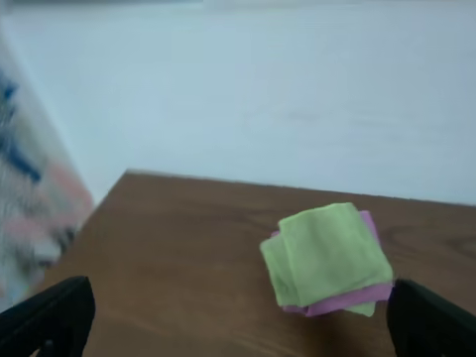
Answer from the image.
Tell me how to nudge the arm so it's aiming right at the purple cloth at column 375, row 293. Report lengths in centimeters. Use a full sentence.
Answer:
Lining up the fingers on the purple cloth at column 375, row 293 means moving them 19.0 centimetres to the right and 26.2 centimetres down.
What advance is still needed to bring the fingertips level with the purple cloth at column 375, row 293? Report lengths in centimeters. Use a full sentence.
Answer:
Looking down the gripper's axis, the fingertips are behind the purple cloth at column 375, row 293 by 25.6 centimetres.
